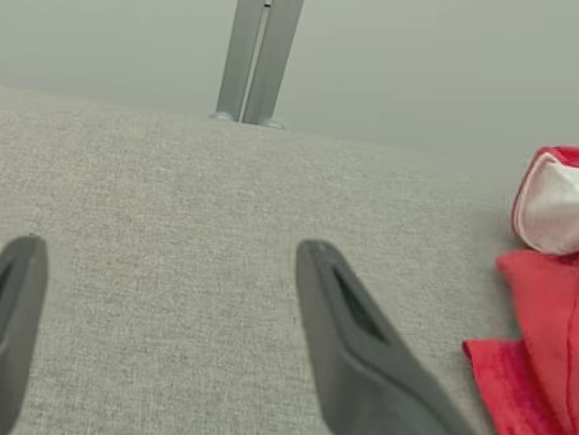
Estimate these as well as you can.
The image puts pixel (477, 228) at a depth of 398 millimeters.
The image puts pixel (119, 381) at a depth of 229 millimeters.
The image puts pixel (446, 33) at a depth of 808 millimeters.
The image puts pixel (12, 104) at a depth of 413 millimeters.
